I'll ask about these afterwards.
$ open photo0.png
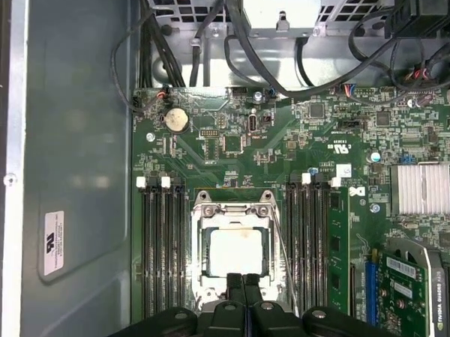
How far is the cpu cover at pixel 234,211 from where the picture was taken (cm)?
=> The depth of the cpu cover at pixel 234,211 is 25.1 cm.
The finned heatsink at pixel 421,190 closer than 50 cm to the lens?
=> Yep.
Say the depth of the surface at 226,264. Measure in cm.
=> The range from the camera to the surface at 226,264 is 24.6 cm.
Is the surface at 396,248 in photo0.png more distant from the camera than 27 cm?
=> Nope.
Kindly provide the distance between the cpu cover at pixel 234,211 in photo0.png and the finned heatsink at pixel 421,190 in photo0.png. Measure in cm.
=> The direct distance between the cpu cover at pixel 234,211 in photo0.png and the finned heatsink at pixel 421,190 in photo0.png works out to 15.7 cm.
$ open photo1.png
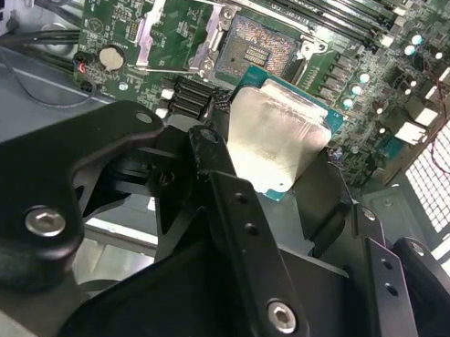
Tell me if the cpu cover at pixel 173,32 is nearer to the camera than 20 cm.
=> Nope.
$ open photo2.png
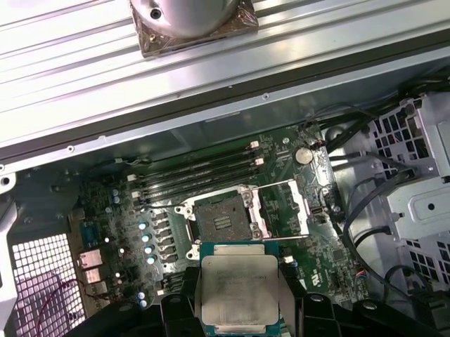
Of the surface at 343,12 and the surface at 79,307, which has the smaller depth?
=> The nearer to the camera, of the surface at 343,12 and the surface at 79,307, is the surface at 79,307.
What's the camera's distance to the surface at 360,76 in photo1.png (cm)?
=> Looking through the camera, the surface at 360,76 in photo1.png is about 29.9 cm away.
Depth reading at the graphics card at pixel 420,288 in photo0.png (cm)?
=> The range from the camera to the graphics card at pixel 420,288 in photo0.png is 18.7 cm.
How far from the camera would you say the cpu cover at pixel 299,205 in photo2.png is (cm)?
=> The distance between the lens and the cpu cover at pixel 299,205 in photo2.png is 33.0 cm.
